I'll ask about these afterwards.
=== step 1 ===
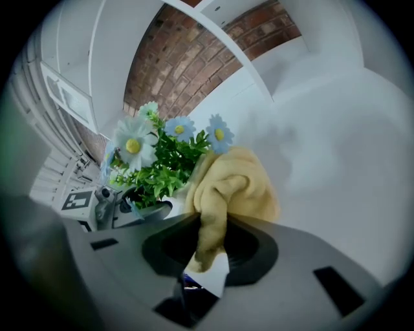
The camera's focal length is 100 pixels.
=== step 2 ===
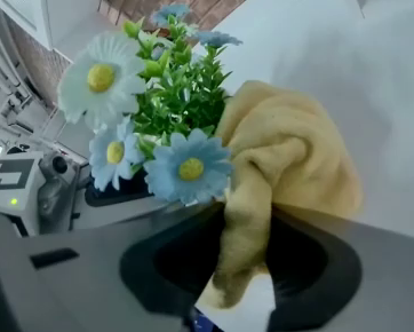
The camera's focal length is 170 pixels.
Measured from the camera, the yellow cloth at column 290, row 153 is 98 mm away.
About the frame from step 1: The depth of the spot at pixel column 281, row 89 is 169 mm.
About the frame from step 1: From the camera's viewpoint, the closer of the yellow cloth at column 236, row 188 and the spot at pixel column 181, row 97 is the yellow cloth at column 236, row 188.
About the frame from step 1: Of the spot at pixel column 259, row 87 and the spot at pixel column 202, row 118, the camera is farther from the spot at pixel column 202, row 118.
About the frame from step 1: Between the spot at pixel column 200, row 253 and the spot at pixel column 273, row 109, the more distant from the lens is the spot at pixel column 273, row 109.
